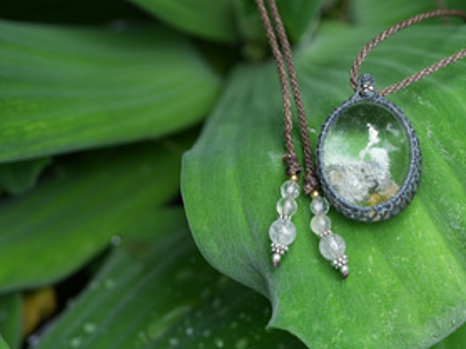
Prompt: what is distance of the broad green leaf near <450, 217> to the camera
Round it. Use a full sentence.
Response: The z-distance from the camera to the broad green leaf near <450, 217> is 32 centimetres.

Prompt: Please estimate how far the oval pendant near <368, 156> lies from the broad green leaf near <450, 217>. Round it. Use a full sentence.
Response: Measured point to point, the oval pendant near <368, 156> and the broad green leaf near <450, 217> are 3 centimetres apart.

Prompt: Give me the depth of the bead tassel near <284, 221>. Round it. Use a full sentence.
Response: The estimated depth of the bead tassel near <284, 221> from the camera is 31 centimetres.

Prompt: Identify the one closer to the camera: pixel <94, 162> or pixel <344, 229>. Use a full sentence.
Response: Comparing pixel <94, 162> with pixel <344, 229>, the nearer to the camera is pixel <344, 229>.

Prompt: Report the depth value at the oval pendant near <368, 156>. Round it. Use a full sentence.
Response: Along the camera's viewing axis, the oval pendant near <368, 156> is 32 centimetres out.

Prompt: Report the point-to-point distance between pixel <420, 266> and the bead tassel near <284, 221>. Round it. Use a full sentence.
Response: A straight line from pixel <420, 266> to the bead tassel near <284, 221> would be 4 centimetres long.

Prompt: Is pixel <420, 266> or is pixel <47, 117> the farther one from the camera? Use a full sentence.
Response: As for pixel <420, 266> and pixel <47, 117>, the farther away is pixel <47, 117>.

